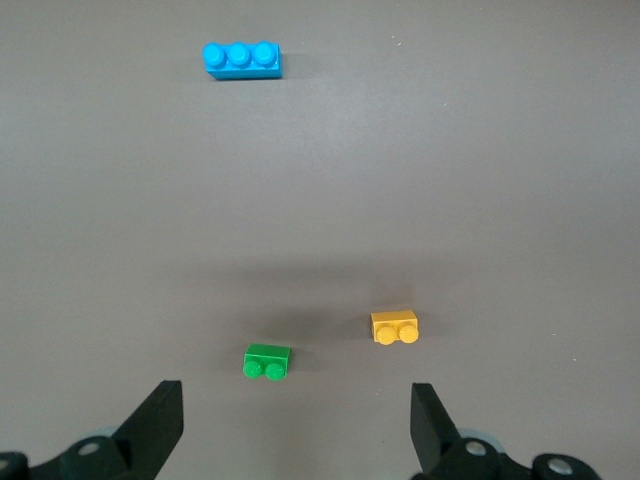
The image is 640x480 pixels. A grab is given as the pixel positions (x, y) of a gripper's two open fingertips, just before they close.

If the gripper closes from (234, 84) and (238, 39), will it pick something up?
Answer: Yes

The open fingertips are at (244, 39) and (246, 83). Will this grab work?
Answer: Yes

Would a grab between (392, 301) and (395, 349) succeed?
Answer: Yes

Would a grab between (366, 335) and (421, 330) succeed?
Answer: Yes

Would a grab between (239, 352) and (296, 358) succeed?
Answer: Yes

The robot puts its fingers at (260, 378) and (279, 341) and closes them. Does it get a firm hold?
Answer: Yes

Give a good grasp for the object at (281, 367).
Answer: [[237, 351], [295, 370]]

